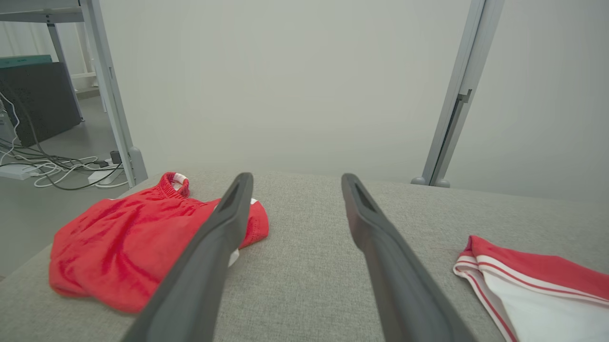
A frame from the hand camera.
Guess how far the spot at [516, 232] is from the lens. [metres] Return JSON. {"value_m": 0.296}
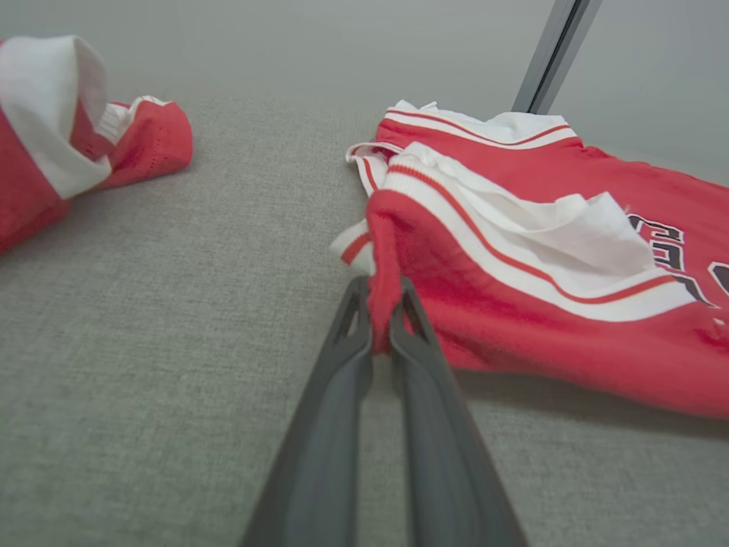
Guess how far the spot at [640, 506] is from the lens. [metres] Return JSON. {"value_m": 0.117}
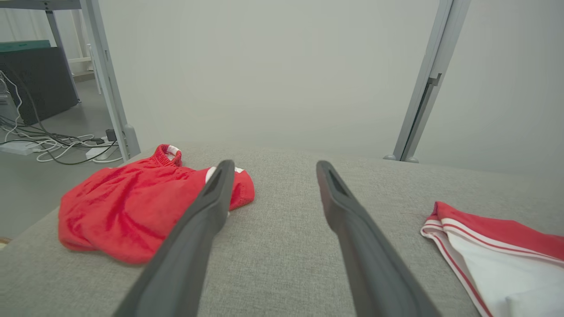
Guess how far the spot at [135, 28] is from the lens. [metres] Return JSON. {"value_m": 0.654}
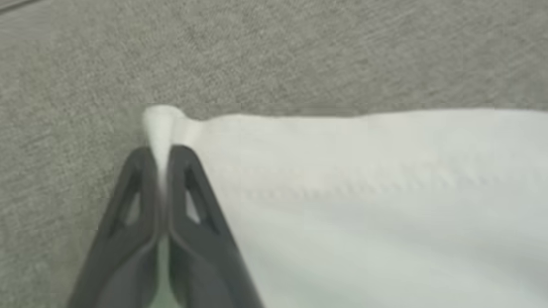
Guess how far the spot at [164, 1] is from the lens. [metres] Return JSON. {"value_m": 0.129}
